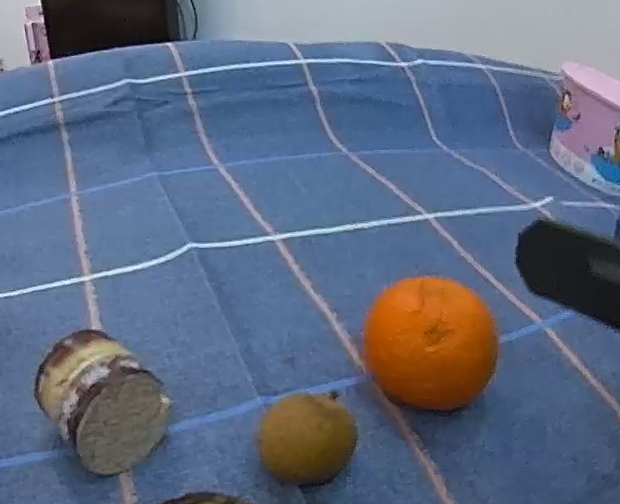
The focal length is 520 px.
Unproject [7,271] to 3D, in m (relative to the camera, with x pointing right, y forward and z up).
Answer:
(-0.140, 0.212, -0.003)

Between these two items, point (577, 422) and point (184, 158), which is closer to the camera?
point (577, 422)

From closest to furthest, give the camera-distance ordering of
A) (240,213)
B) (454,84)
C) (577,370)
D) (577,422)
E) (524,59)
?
(577,422), (577,370), (240,213), (454,84), (524,59)

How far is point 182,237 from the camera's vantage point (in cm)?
23.9

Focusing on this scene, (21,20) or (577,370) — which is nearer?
(577,370)

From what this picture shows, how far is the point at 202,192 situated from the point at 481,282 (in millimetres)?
153

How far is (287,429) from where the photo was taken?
0.13 metres

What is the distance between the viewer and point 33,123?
0.988 ft

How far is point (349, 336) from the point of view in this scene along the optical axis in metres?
0.19

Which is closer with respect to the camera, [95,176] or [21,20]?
[95,176]

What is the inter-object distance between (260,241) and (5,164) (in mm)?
184

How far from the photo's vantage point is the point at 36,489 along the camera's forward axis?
122 mm

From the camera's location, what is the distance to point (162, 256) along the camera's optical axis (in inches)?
8.87

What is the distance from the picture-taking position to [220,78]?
0.35 m

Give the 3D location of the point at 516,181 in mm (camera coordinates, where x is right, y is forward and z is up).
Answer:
(149, 350, 58)

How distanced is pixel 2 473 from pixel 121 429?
45 millimetres

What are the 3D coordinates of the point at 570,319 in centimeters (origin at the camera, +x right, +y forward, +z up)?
(12.2, 21.6, -2.3)

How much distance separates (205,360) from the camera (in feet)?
0.57

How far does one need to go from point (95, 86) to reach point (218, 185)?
0.410 feet

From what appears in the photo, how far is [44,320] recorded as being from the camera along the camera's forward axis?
184mm

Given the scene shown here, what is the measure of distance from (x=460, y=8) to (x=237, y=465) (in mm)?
1200

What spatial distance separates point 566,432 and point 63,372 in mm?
169

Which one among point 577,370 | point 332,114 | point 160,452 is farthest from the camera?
point 332,114
